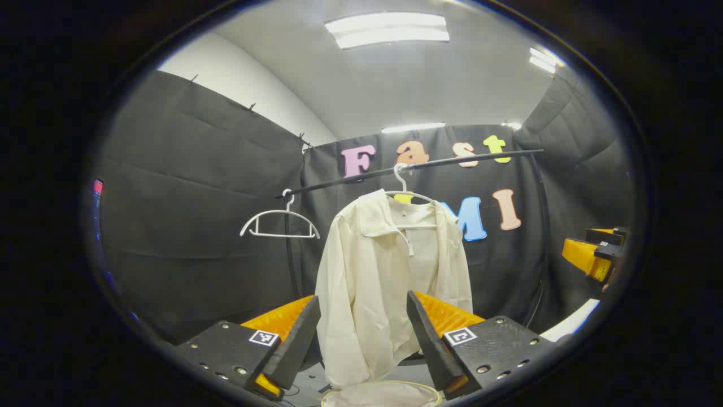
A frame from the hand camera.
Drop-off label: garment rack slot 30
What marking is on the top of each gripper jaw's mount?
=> A black and white square tag
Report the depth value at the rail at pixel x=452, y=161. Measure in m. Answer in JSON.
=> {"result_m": 0.47}
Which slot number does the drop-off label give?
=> The label gives slot 30.
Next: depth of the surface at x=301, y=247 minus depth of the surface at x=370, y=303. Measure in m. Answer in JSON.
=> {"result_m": 0.87}
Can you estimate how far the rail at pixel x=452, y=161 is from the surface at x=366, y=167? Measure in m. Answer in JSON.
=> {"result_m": 0.95}
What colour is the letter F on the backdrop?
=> The letter F is pinkish purple.
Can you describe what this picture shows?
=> A fisheye view shows a gripper's two jaws in front of a pale jacket hanging from a dark rail, with an empty hanger beside it and colourful letters on a black curtain behind.
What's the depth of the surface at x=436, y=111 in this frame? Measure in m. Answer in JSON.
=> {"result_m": 2.27}
